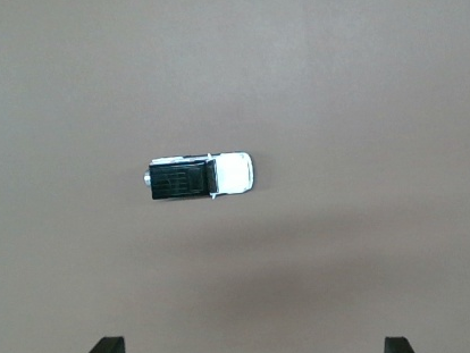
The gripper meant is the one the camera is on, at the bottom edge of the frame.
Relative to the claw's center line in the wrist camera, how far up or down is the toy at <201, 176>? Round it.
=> Go 3 cm up.
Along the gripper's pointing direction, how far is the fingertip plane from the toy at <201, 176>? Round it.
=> Approx. 38 cm.
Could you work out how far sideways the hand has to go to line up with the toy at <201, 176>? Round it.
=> Should be 9 cm to the left.
